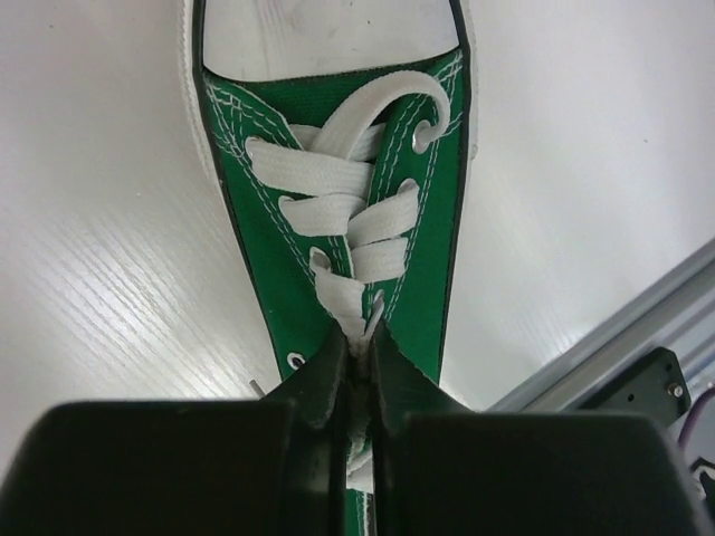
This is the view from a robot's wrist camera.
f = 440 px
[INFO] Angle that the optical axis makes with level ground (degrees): 68
